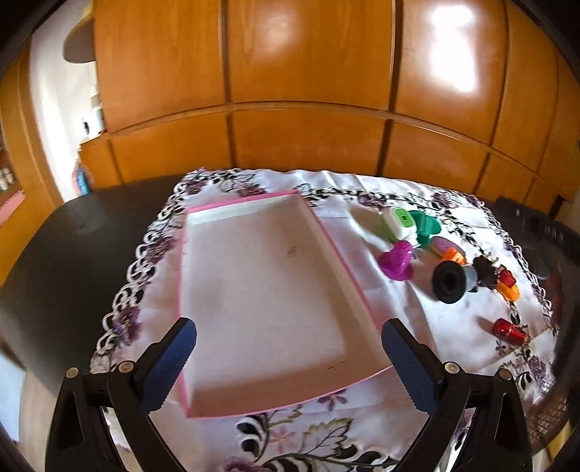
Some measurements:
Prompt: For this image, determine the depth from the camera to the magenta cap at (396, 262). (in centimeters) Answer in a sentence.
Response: From where the picture was taken, the magenta cap at (396, 262) is about 27.6 cm away.

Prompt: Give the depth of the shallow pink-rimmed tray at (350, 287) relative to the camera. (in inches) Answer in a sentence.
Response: From the lens, the shallow pink-rimmed tray at (350, 287) is about 9.5 in away.

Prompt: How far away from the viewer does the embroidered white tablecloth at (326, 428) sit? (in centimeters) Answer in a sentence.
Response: The embroidered white tablecloth at (326, 428) is at a depth of 15.3 cm.

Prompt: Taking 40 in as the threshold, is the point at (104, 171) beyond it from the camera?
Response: Nope

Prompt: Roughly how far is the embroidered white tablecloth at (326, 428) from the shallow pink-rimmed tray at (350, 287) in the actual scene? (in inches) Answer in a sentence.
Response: A string stretched from the embroidered white tablecloth at (326, 428) to the shallow pink-rimmed tray at (350, 287) would measure 6.0 in.

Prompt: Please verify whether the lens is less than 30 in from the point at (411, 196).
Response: Yep

